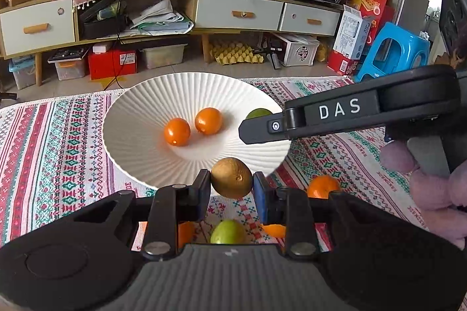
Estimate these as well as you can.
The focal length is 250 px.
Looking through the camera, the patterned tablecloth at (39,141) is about 25.3 centimetres away.
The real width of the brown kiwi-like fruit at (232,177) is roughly 2.3 centimetres.
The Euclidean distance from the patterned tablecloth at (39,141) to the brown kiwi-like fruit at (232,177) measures 27.6 centimetres.
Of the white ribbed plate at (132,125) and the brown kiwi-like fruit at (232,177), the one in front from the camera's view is the brown kiwi-like fruit.
